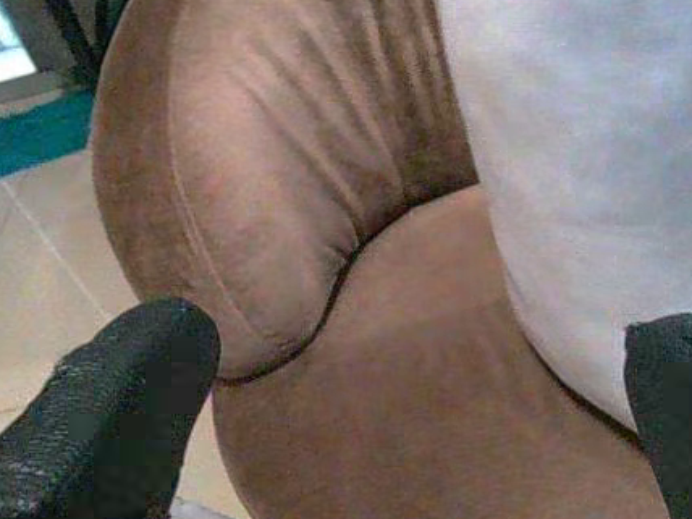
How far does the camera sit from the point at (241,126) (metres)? 0.591 metres
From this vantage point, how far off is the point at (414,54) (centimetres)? 67.8 centimetres
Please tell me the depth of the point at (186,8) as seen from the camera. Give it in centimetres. 59.3 centimetres
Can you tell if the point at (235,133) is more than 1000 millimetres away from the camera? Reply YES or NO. NO
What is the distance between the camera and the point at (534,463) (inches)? 19.4 inches
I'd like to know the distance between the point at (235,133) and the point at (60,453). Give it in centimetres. 54.4 centimetres
